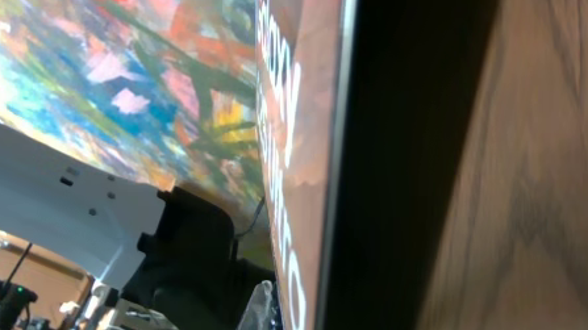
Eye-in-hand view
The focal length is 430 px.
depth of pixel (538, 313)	21.8 cm
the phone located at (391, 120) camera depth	4.8 cm
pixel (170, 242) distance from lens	30.8 cm
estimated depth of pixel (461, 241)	28.4 cm
